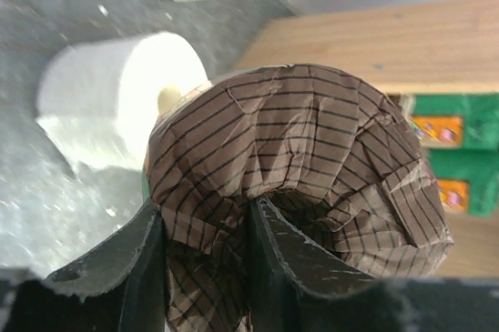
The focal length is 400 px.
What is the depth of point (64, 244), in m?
0.366
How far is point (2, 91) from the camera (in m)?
0.308
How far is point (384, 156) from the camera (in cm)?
13.3
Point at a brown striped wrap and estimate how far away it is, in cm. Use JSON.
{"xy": [290, 134], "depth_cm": 12.9}
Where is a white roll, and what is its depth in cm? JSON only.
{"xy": [108, 81], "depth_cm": 28.7}
